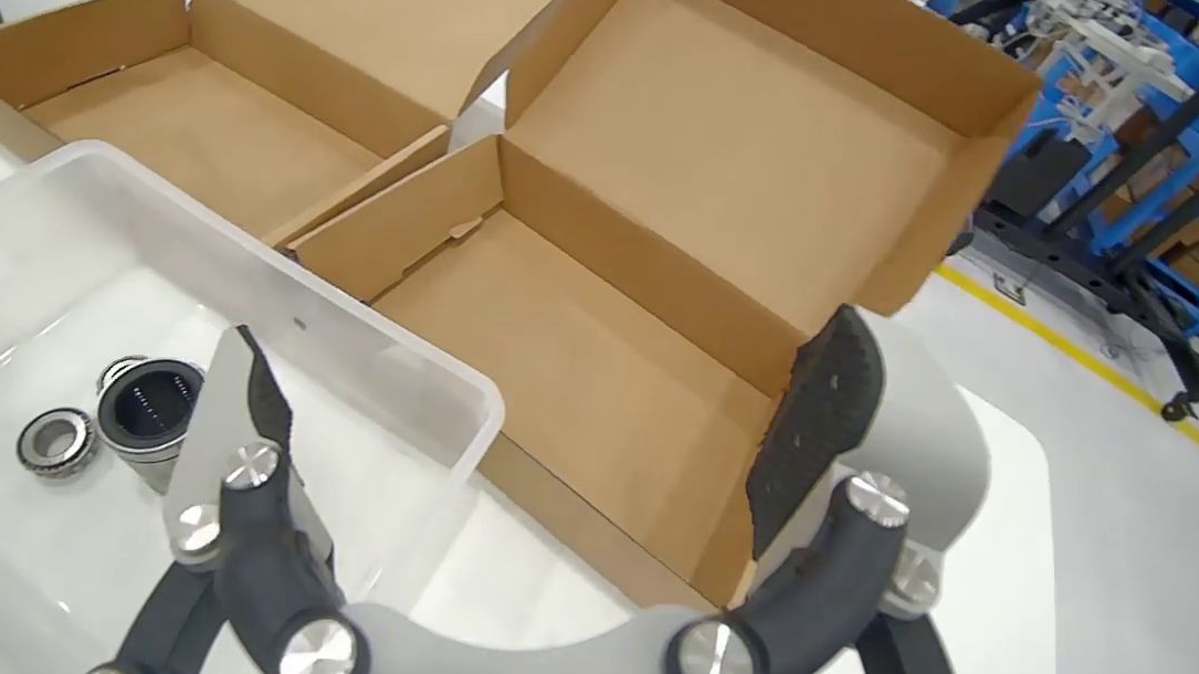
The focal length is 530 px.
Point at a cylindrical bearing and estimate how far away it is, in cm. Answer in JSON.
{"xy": [144, 407], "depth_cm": 26.4}
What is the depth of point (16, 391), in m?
0.293
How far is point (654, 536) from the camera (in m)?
0.329
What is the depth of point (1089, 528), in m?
1.161
